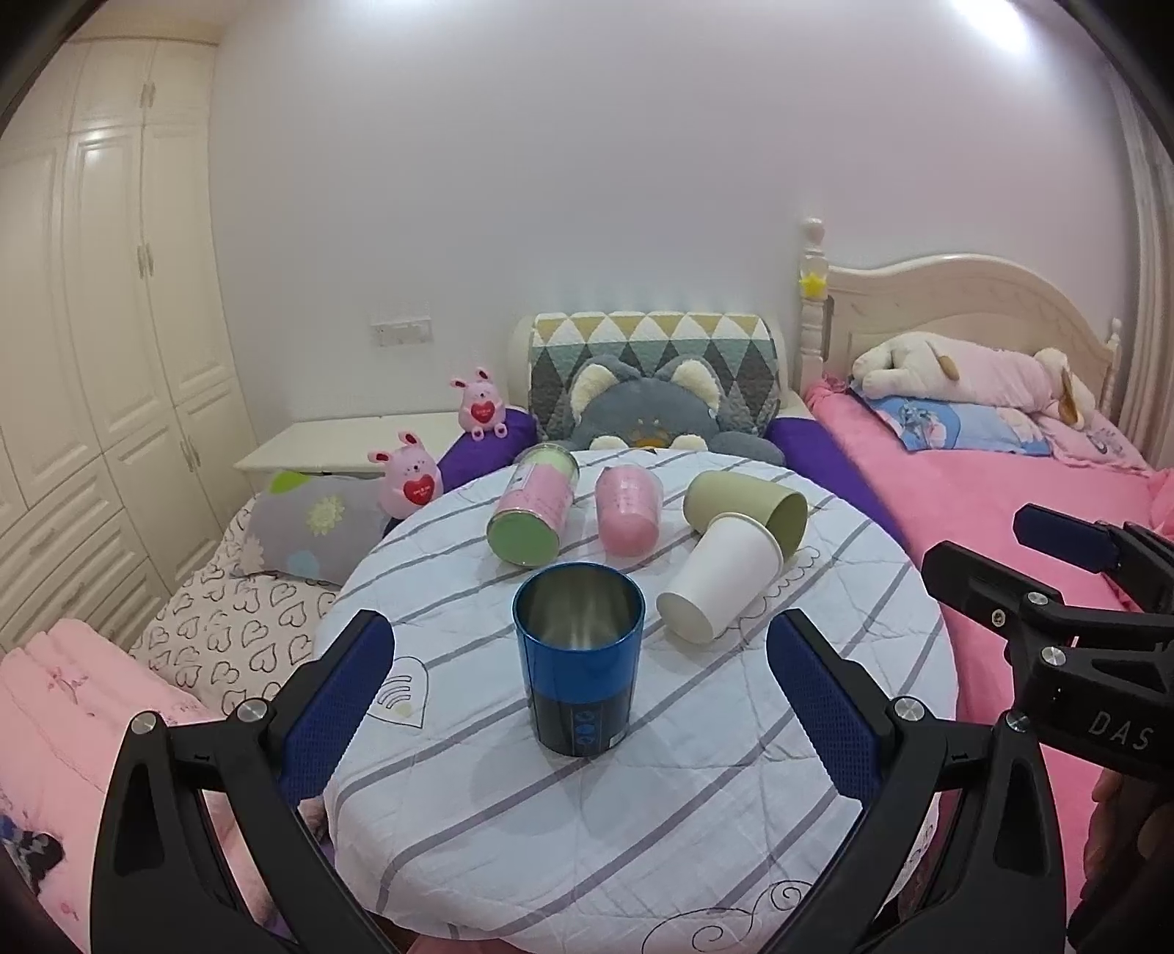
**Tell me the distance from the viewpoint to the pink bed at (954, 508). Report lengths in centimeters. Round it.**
~64cm

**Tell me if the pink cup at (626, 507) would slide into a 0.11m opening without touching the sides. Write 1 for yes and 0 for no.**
1

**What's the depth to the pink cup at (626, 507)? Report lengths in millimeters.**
~393mm

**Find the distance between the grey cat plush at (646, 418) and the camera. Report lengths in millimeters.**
~1010mm

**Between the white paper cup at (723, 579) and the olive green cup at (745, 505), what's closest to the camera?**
the white paper cup

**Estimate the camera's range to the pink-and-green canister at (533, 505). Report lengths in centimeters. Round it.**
~38cm

